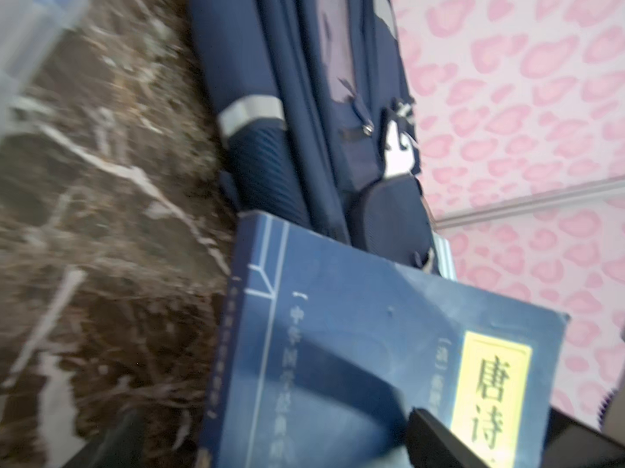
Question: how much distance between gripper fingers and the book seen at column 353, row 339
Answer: ~39 millimetres

